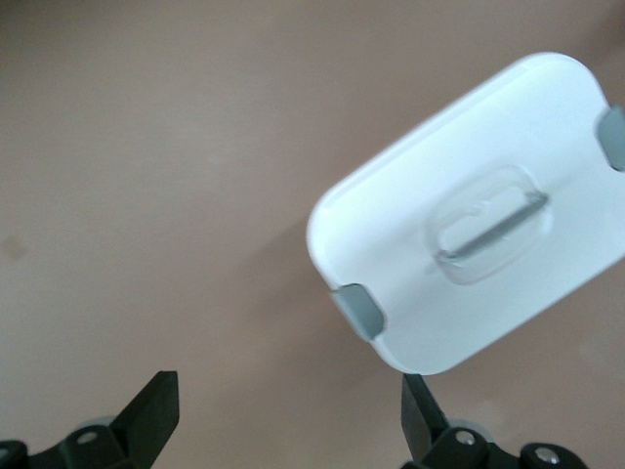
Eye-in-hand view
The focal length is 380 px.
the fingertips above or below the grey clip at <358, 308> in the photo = below
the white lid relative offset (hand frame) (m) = 0.180 to the right, 0.064 up, 0.225 forward
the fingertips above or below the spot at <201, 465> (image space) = above
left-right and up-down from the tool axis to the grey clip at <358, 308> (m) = 0.054 to the right, 0.028 down
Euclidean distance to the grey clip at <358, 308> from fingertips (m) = 0.229
